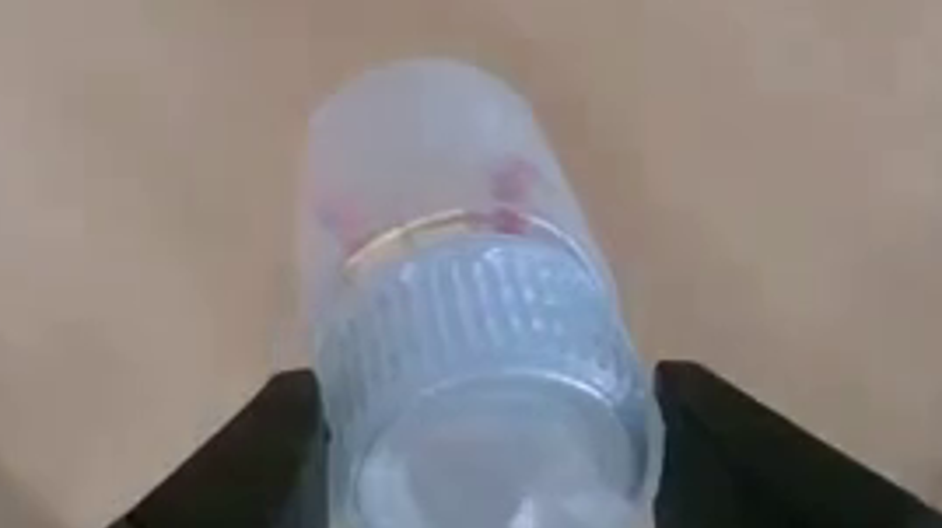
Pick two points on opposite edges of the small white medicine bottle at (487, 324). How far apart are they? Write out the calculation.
Physical span ≈ 2.9 cm
Opposite edges: (311, 349), (620, 306)
Apparent span = sqrt((620 - 311)^2 + (349 - 306)^2) = 312 px
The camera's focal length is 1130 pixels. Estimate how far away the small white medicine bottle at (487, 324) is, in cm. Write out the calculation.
Depth = focal length * physical span / apparent span = 1130 * 2.9 / 312 = 10.5 cm
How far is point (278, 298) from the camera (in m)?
0.19
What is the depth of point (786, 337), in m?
0.21
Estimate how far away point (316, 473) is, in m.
0.09
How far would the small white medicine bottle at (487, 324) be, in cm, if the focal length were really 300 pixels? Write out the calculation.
Depth = focal length * physical span / apparent span = 300 * 2.9 / 312 = 2.8 cm
